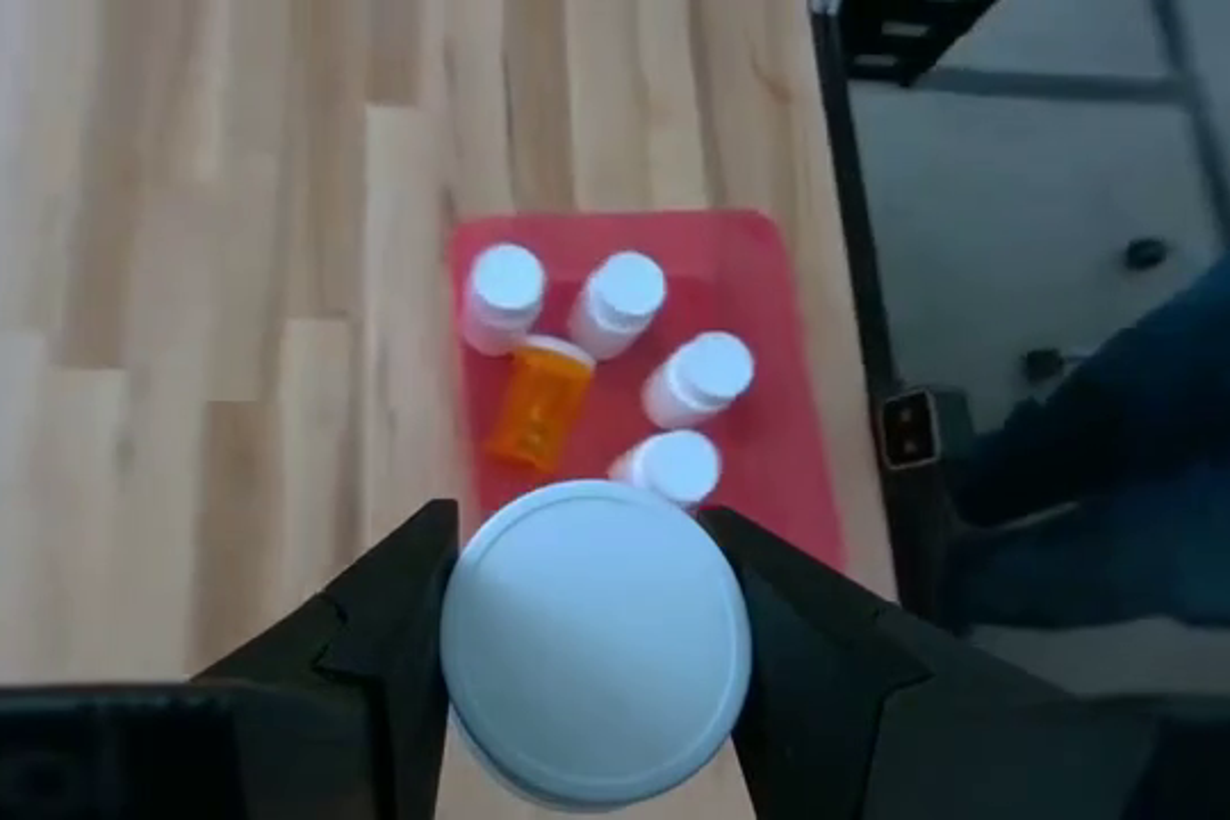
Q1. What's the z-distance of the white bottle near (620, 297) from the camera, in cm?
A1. 38.0

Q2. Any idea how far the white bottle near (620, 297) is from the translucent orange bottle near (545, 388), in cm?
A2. 6.4

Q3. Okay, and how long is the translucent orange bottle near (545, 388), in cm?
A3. 7.0

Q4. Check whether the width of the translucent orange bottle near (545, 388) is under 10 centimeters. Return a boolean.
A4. True

